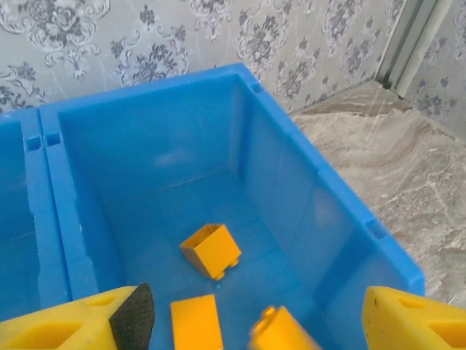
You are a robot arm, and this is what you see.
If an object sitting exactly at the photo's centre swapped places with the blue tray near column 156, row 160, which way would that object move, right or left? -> left
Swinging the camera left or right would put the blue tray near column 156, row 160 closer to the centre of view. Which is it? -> left
